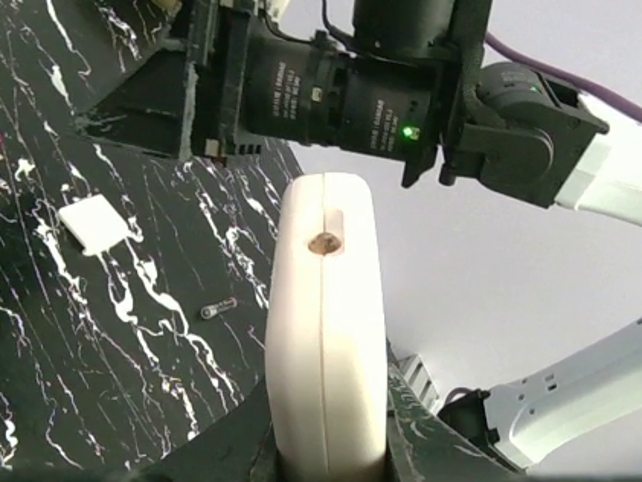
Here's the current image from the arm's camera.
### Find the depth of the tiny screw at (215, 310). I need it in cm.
Around 49.4 centimetres.

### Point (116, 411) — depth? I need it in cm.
Around 36.0 centimetres.

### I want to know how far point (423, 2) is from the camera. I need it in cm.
Around 30.3 centimetres.

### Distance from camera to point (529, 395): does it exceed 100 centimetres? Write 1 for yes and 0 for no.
0

